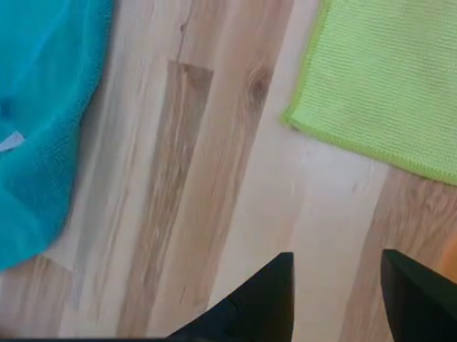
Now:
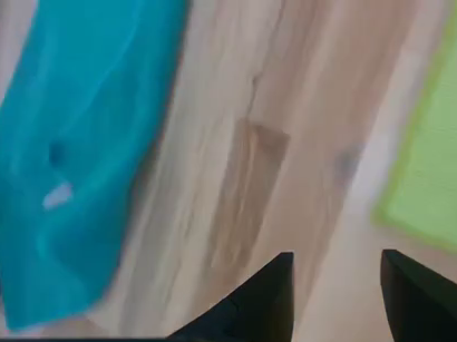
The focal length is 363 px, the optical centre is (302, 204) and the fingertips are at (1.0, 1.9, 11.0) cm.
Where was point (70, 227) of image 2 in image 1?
[23, 166]
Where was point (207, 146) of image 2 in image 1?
[145, 87]
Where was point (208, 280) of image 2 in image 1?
[152, 205]
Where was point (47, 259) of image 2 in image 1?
[3, 200]
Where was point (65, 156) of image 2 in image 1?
[14, 109]
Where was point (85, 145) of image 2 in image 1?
[33, 97]
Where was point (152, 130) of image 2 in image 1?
[95, 77]
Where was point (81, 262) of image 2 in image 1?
[36, 200]
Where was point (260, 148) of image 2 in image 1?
[189, 85]
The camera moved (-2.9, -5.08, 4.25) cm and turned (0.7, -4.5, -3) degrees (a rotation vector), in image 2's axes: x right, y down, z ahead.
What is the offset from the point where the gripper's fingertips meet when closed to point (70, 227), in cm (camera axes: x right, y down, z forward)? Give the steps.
Match in image 1: (23, 166)
Lens distortion: small
Corrected for the turn = (23, 166) rotated by (-0.7, 4.5, 3) degrees = (68, 159)
Shift in y = 159 - 227 = -68 px
Pixels from centre = 159 - 204 = -45 px
Depth = (focal length · move down - pixels from centre · move ahead) / shift = (363 · (-5.08) - (-45) · 4.25) / (-68) = (-1844.04 - (-191.25)) / (-68) = -1652.79 / (-68) = 24.3 cm
Right of the camera ≈ -15.7 cm
Down from the camera ≈ 1.6 cm
From the fingertips = (right, down, depth) - fingertips = (-15.7, 1.6, 24.3) - (1.0, 1.9, 11.0) = (-16.7, -0.3, 13.3) cm
Between the fingers? no
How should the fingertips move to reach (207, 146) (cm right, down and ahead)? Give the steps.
Match in image 1: (145, 87)
Lens distortion: small
Corrected for the turn = (145, 87) rotated by (-0.7, 4.5, 3) degrees = (184, 88)
Shift in y = 88 - 146 = -58 px
Pixels from centre = 88 - 204 = -116 px
Depth = (focal length · move down - pixels from centre · move ahead) / shift = (363 · (-5.08) - (-116) · 4.25) / (-58) = (-1844.04 - (-493)) / (-58) = -1351.04 / (-58) = 23.3 cm
Right of the camera = (x - centre x) · depth / focal length = (207 - 302) · 23.3 / 363 = -6.1 cm
Down from the camera = (y - centre y) · depth / focal length = (146 - 204) · 23.3 / 363 = -3.7 cm
From the fingertips = (right, down, depth) - fingertips = (-6.1, -3.7, 23.3) - (1.0, 1.9, 11.0) = (-7.1, -5.6, 12.3) cm
Between the fingers? no
